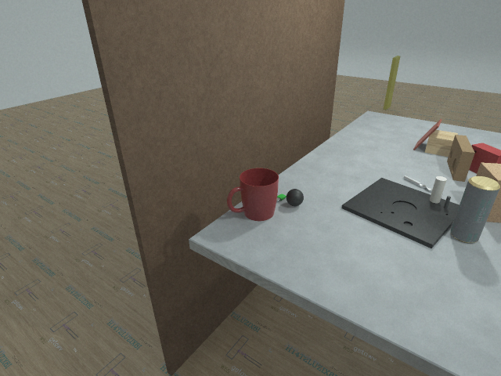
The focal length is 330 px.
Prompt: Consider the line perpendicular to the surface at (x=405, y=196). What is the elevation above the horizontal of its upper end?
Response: 90°

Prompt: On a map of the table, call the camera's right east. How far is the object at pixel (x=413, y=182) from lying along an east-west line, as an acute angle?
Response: 62°

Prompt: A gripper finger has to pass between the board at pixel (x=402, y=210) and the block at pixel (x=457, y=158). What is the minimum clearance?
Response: 14.1 cm

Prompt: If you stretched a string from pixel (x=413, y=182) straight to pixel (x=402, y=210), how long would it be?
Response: 16.0 cm

